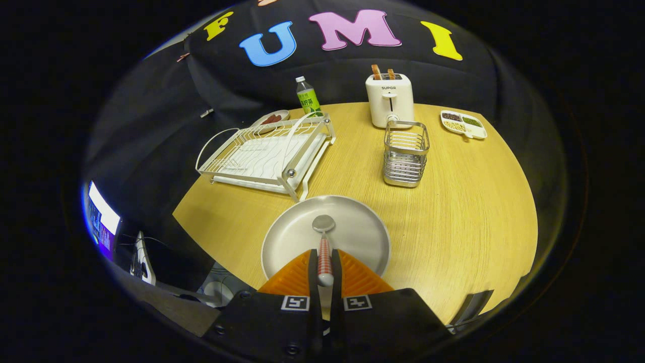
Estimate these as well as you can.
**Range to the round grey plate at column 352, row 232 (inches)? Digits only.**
9.6

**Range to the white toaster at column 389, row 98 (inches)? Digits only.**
13.0

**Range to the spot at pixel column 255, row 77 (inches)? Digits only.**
24.9

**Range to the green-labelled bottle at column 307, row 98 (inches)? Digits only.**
18.3

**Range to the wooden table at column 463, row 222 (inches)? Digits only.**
7.8

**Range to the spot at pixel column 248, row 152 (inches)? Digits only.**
20.9

